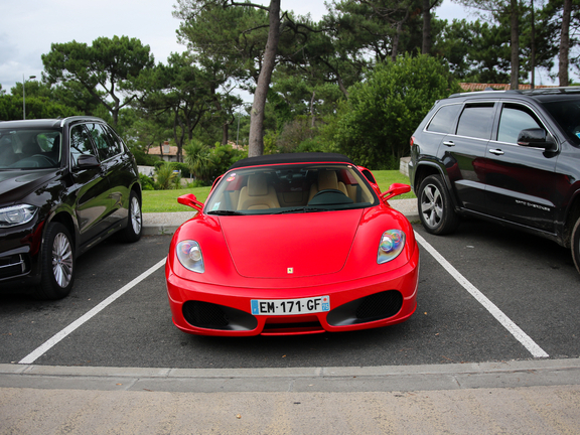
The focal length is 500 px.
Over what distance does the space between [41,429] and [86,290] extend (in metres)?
2.70

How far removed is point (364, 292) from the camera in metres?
3.37

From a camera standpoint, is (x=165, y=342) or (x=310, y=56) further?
(x=310, y=56)

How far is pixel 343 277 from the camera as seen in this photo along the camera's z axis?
3.42m

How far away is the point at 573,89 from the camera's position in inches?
219

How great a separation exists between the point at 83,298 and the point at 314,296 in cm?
279

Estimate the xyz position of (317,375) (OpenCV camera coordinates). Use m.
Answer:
(0.18, 1.00, 3.17)

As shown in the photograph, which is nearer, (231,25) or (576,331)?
(576,331)

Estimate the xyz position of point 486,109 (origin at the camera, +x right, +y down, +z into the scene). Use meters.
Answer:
(2.42, -1.33, 6.13)

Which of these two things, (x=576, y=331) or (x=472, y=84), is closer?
(x=576, y=331)

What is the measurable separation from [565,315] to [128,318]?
3.64 m

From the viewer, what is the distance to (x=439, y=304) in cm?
441

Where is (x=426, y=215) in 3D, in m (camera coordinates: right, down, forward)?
(1.98, -0.02, 7.23)

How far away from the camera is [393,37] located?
33.4 metres

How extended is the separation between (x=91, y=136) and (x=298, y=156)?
2972 mm

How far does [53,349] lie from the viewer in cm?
374

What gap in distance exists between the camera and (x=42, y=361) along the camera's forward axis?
3.54 metres

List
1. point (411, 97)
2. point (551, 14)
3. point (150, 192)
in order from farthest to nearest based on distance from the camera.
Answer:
point (551, 14)
point (411, 97)
point (150, 192)

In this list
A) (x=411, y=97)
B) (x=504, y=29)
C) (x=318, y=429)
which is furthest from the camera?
(x=504, y=29)

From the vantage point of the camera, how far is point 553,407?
2.67 meters

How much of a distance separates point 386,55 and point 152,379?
3710 centimetres

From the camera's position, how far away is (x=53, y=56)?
4481 centimetres

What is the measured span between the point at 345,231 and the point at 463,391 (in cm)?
145
